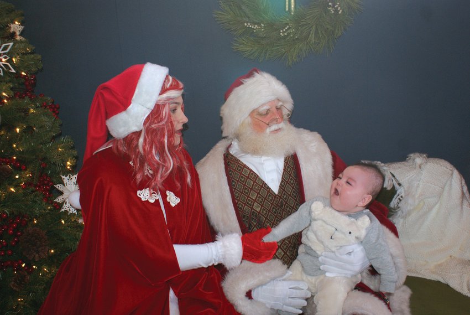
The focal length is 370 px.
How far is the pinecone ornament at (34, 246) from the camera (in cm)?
246.5
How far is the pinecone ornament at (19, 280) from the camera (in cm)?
249.6
